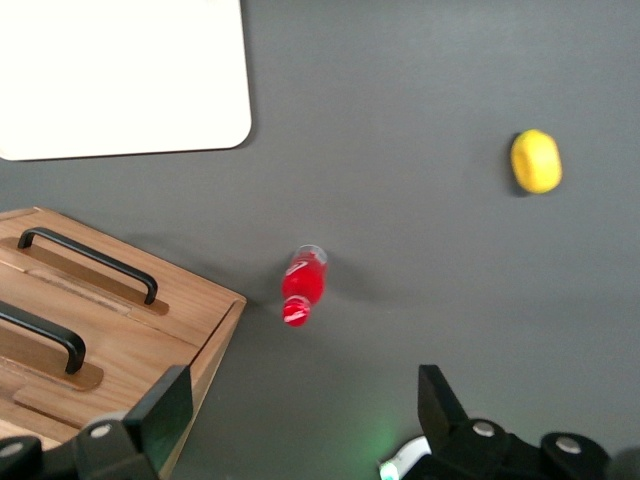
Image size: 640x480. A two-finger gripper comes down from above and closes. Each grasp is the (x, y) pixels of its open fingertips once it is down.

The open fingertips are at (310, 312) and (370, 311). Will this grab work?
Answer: No

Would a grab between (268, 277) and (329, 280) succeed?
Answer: No

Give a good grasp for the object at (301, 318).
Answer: [[275, 299], [319, 308]]

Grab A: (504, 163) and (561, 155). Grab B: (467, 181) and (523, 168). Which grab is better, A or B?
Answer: A

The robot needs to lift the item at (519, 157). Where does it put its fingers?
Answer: [[505, 169], [561, 156]]

